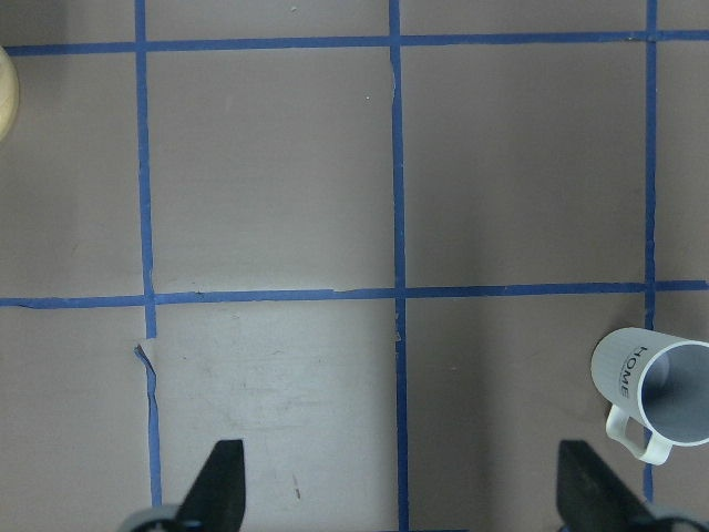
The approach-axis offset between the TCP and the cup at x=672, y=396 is 0.299 metres.
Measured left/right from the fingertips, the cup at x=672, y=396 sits 0.272 metres to the right.
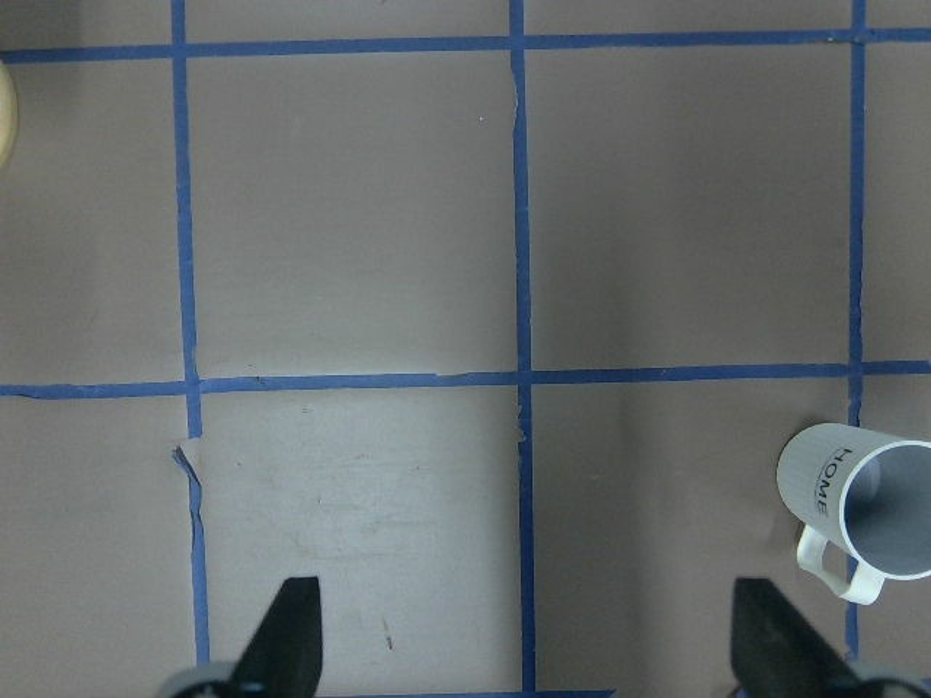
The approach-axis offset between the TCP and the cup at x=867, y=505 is 0.316 metres.
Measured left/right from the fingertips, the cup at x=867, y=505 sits 0.270 metres to the right.
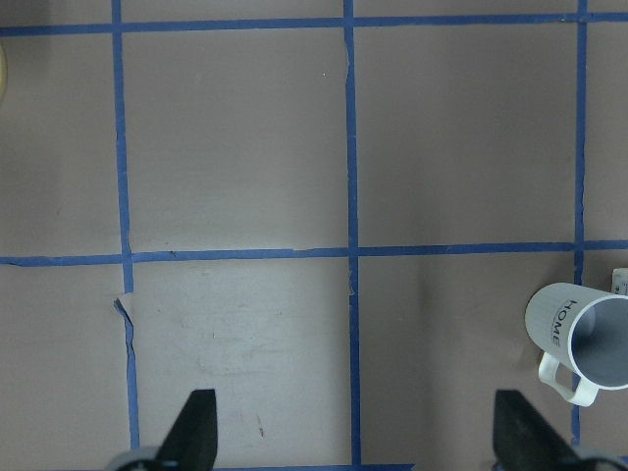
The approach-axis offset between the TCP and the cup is 0.306 metres.
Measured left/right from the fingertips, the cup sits 0.267 metres to the right.
